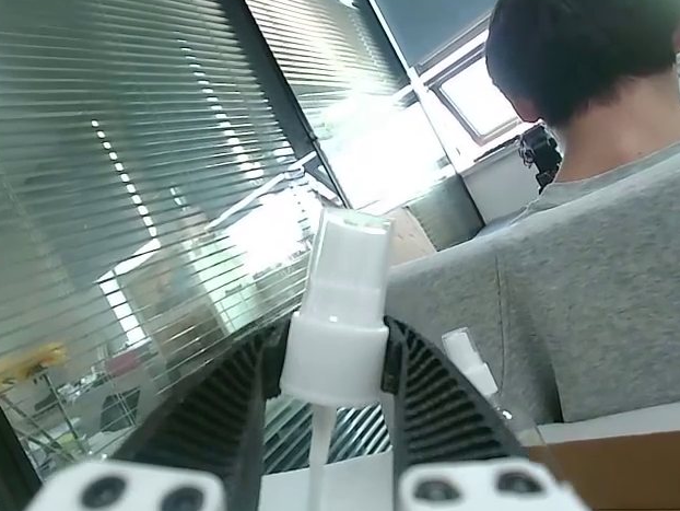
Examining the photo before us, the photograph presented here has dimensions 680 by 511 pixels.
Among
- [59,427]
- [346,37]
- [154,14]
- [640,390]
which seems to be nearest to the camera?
[640,390]

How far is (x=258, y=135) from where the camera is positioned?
3.831 feet

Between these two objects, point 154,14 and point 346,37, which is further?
point 346,37

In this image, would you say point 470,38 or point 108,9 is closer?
point 108,9

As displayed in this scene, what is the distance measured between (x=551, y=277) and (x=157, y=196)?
741mm

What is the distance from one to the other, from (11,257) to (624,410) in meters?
0.78

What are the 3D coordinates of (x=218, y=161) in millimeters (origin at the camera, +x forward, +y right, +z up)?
(1049, -258, 199)

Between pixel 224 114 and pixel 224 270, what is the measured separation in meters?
0.36

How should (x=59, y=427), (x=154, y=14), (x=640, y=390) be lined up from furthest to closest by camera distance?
(x=154, y=14), (x=59, y=427), (x=640, y=390)

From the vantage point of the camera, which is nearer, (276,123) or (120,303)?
(120,303)

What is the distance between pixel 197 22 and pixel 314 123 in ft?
1.22

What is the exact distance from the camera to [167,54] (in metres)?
1.03

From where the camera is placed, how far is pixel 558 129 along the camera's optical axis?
0.52 meters

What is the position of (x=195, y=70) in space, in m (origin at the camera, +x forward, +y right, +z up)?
(1.074, -0.313, 0.400)

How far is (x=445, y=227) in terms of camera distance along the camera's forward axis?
5.716 feet

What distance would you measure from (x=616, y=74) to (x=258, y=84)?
36.34 inches

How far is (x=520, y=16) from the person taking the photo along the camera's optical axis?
48.4 cm

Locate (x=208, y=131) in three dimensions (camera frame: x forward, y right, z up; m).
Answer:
(1.056, -0.280, 0.263)

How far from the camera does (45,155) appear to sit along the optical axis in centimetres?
77.7

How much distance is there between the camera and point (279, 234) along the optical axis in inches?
44.43

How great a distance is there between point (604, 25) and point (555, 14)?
0.145ft

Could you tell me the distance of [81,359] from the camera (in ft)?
2.48

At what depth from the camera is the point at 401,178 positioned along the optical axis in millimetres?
1608
